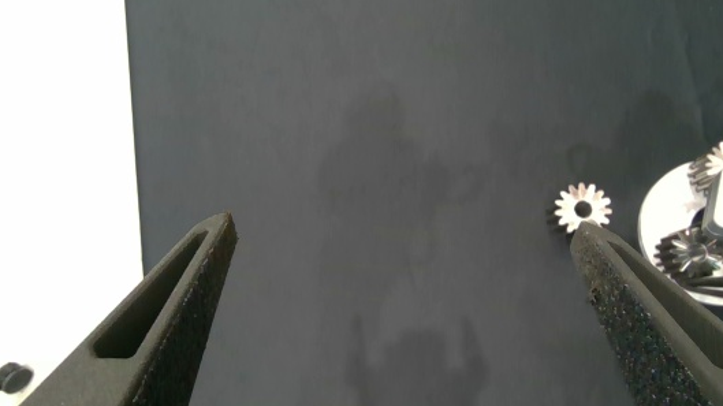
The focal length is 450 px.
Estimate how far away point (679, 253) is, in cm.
38.6
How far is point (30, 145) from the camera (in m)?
0.519
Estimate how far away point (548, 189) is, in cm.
44.3
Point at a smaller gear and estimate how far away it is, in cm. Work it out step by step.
Location: (584, 203)
Endpoints: (555, 212), (609, 199)
Apparent size = √((609 - 555)² + (212 - 199)²) = 56 px
Physical size ≈ 4.9 cm
Distance from the camera = focal length × physical size / apparent size = 450 × 4.9 / 56 = 39.4 cm
